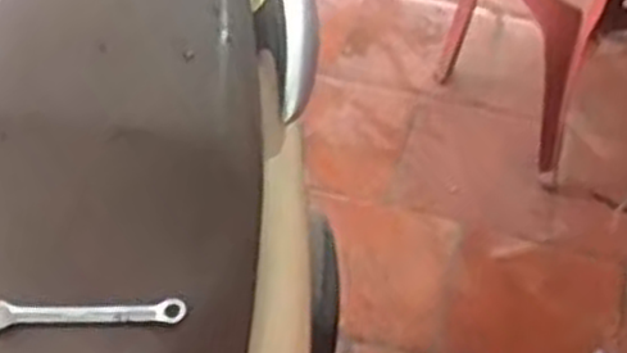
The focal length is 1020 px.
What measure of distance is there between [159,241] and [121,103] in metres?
0.145

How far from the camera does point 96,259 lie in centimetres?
80.8

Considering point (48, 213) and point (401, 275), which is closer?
point (48, 213)

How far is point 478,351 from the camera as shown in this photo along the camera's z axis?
1723 millimetres

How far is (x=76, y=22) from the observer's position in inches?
37.10

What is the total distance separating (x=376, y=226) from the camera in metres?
1.827

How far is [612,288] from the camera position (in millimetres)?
1749

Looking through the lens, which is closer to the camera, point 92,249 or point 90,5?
point 92,249

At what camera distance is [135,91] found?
89.0 cm

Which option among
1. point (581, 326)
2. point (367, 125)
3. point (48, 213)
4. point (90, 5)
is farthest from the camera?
point (367, 125)

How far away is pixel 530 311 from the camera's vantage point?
173.4 cm

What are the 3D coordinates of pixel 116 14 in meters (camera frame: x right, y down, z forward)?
(-0.182, -0.149, 0.942)

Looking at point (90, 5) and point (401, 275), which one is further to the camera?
point (401, 275)

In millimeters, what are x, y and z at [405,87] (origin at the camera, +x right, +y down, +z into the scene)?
(188, -180, 2091)

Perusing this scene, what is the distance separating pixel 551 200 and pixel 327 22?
0.601 m

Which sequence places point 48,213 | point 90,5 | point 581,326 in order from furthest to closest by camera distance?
point 581,326 > point 90,5 > point 48,213

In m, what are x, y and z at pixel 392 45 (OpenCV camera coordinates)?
(0.164, -0.270, 2.122)

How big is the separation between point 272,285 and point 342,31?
51.24 inches

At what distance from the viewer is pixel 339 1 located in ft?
7.189

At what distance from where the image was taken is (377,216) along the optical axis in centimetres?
184.0

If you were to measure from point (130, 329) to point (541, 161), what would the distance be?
4.266 feet

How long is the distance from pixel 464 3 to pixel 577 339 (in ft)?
2.503

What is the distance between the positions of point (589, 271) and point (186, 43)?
107.1 centimetres
